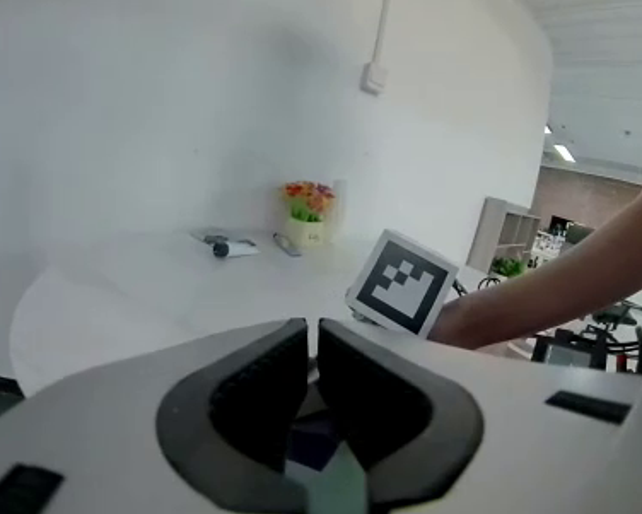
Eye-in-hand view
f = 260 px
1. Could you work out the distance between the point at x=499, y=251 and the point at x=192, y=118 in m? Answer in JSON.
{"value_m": 1.776}
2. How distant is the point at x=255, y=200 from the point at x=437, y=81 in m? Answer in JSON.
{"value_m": 0.926}
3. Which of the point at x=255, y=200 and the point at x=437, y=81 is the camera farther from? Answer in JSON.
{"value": "point at x=437, y=81"}
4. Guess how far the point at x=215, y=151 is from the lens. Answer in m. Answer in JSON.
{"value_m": 0.637}
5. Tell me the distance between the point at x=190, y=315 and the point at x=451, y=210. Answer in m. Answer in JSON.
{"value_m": 1.269}
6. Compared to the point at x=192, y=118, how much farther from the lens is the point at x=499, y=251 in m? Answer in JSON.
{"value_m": 0.919}
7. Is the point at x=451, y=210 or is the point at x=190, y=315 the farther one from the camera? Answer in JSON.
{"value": "point at x=451, y=210"}
